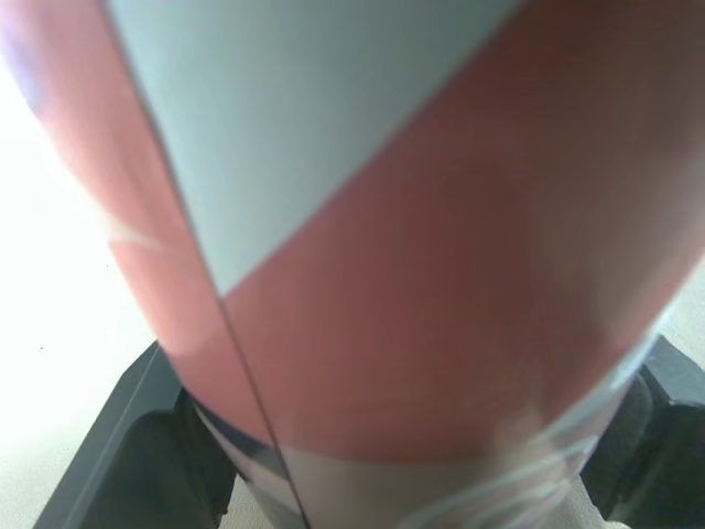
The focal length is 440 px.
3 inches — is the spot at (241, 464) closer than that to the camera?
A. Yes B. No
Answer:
A
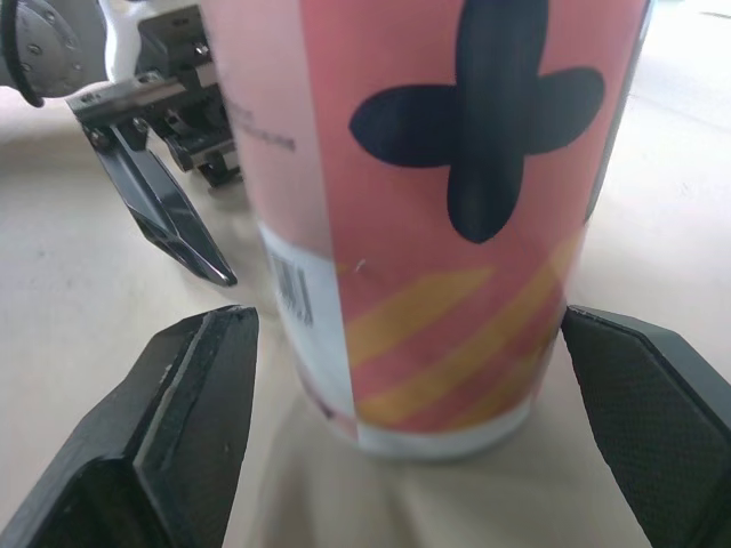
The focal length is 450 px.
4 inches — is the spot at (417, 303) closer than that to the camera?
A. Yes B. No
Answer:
A
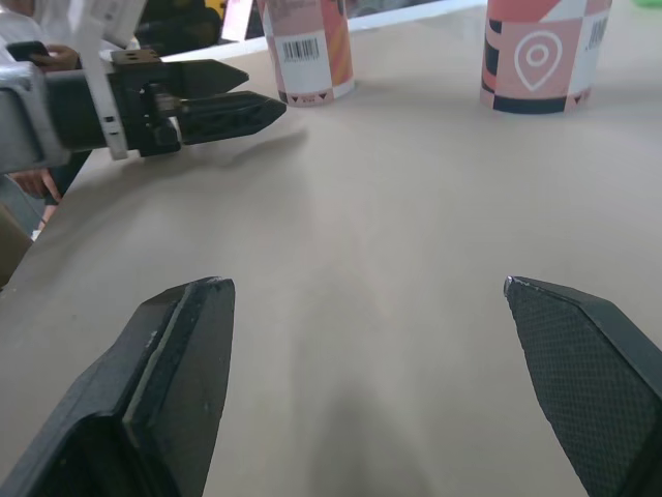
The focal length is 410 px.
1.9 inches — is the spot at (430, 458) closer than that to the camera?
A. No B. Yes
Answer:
A
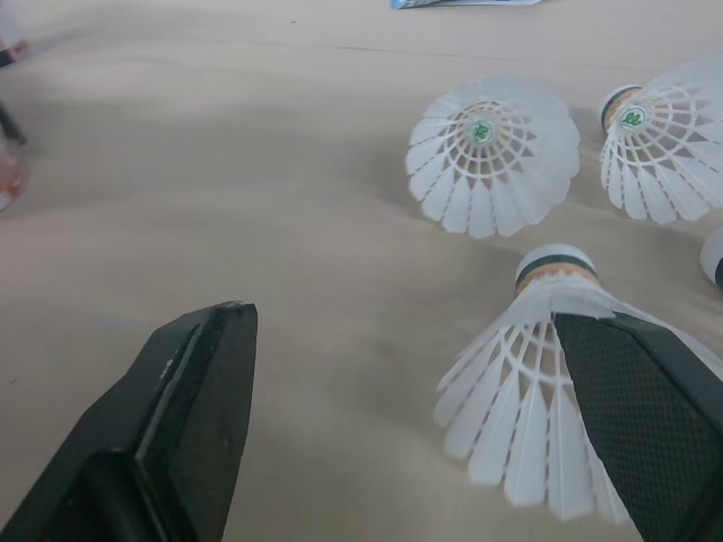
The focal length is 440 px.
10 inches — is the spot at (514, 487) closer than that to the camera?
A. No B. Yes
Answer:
B
